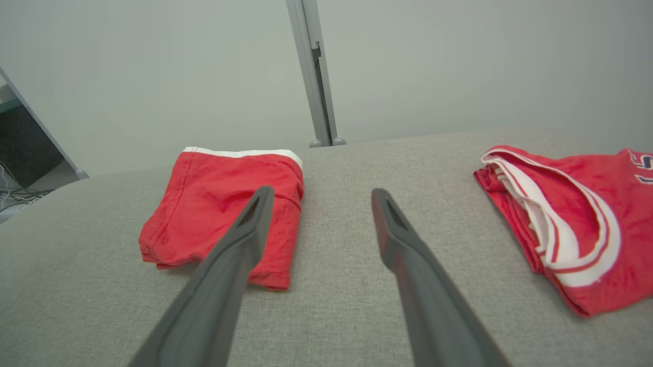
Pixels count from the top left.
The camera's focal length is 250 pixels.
How far off is the spot at [322, 16] from whoever took this picture? (Unit: mm)

568 millimetres

What's the extra depth of the spot at [184, 131] beyond the spot at [139, 31]? (Unit: mm)

152 millimetres

The spot at [203, 191] is how far from the camera? (Unit: mm)

267 millimetres

Tell which is farther away: the spot at [309, 256] or the spot at [570, 352].

the spot at [309, 256]

How far away does the spot at [375, 326] sit from the point where this was shot? (Unit: mm)

180 millimetres

What's the distance between the spot at [375, 326] and the spot at [184, 131]? (Unit: mm)

820 millimetres

